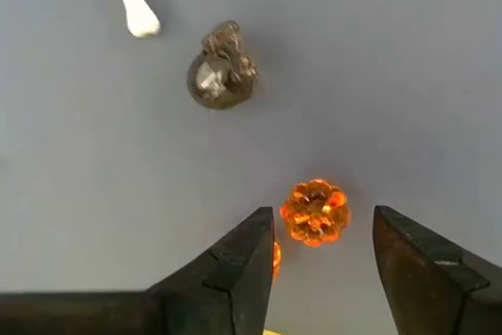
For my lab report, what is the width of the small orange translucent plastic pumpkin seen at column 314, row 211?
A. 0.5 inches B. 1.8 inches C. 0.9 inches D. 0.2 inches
C
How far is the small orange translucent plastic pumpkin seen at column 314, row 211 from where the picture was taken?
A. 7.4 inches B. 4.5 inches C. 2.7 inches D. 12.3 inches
B
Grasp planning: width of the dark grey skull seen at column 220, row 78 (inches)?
0.8 inches
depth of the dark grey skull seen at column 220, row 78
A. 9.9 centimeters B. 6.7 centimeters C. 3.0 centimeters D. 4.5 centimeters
A
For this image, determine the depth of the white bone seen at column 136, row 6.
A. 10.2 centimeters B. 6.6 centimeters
A
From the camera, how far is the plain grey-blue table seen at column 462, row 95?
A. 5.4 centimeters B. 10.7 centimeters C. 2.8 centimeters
B
